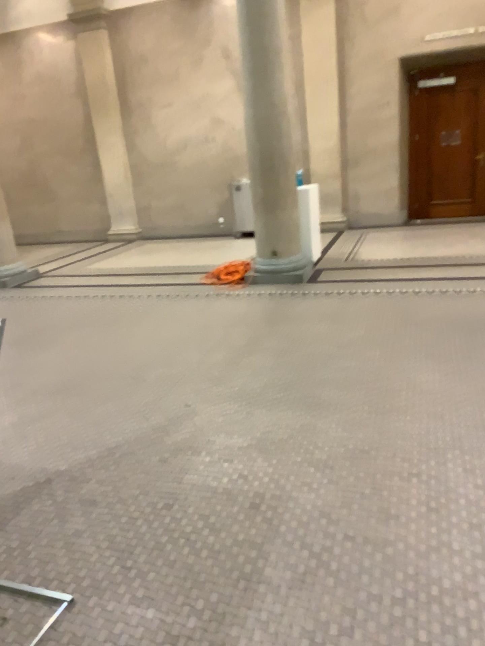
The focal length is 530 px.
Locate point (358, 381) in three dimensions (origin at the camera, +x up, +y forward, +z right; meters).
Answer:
(-0.43, 3.45, 0.77)

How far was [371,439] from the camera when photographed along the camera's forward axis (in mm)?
2773

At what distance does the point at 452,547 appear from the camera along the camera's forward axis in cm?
200

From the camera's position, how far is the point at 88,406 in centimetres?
348

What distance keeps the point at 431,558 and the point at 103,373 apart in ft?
8.88

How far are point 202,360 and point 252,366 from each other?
0.43 m

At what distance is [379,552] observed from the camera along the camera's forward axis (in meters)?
2.02

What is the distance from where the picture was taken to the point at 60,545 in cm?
221

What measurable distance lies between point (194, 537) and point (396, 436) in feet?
3.94

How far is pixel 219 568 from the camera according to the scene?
2.02 m

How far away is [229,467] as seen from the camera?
2.65 m

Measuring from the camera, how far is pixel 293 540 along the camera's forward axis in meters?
2.12

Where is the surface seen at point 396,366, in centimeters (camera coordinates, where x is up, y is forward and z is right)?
(-34, 362, 106)

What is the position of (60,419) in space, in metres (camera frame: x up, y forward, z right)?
(-0.65, 3.34, -1.15)

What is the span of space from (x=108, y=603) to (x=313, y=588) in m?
0.74

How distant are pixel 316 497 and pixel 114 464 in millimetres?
1089

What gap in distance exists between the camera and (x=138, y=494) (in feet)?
8.20

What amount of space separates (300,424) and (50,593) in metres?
1.54
